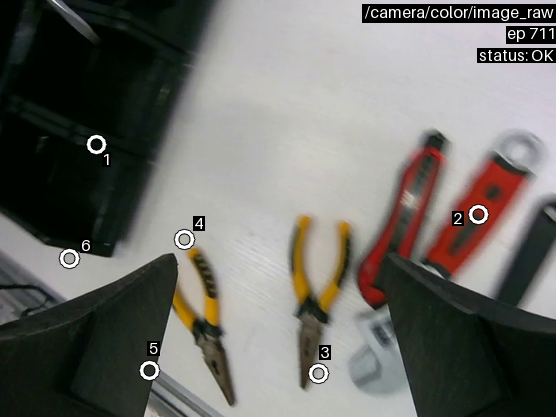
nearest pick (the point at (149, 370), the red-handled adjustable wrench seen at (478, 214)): The point at (149, 370)
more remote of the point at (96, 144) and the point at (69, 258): The point at (69, 258)
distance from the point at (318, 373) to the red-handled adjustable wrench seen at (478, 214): 20.0cm
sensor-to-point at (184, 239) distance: 37.9cm
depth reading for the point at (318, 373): 32.0cm
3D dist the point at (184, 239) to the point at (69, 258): 17.8cm
